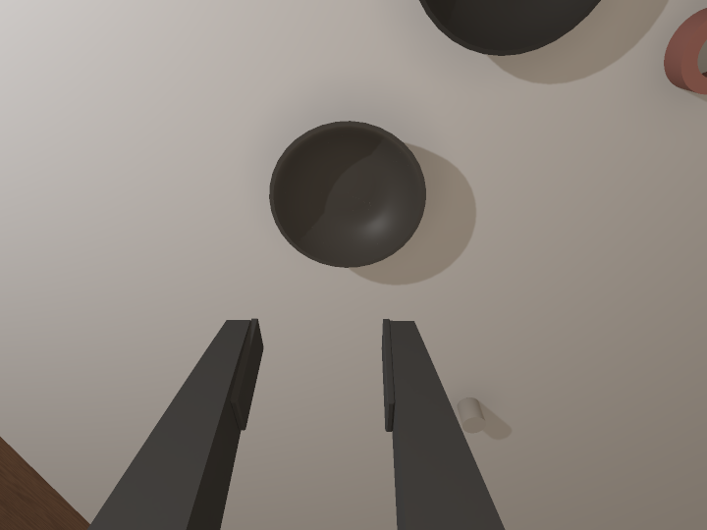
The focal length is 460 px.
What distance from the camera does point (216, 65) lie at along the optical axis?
31.3 cm

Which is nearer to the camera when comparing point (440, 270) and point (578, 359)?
point (440, 270)

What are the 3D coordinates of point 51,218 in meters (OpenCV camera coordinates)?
(-0.244, -0.038, 0.369)

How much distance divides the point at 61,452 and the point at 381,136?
0.502 meters

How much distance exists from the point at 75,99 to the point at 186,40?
0.093 m

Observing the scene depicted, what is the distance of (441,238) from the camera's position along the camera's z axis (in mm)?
384

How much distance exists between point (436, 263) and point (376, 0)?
20.6 cm

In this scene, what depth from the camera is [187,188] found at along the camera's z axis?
1.174ft

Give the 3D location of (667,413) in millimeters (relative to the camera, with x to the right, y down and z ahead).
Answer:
(343, 163, 499)

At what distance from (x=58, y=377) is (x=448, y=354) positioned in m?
0.390

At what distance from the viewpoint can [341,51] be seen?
0.309m

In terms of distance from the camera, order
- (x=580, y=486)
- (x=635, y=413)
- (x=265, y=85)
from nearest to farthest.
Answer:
(x=265, y=85), (x=635, y=413), (x=580, y=486)

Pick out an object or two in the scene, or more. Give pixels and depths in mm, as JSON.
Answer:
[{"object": "bowl", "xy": [348, 194], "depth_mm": 358}, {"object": "cap", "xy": [471, 415], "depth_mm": 461}]

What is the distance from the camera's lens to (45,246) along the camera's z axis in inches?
15.03

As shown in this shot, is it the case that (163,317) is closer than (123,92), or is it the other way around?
(123,92)

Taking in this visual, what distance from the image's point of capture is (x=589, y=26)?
304mm

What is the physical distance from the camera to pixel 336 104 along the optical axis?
0.327 meters

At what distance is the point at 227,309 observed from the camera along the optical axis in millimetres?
418
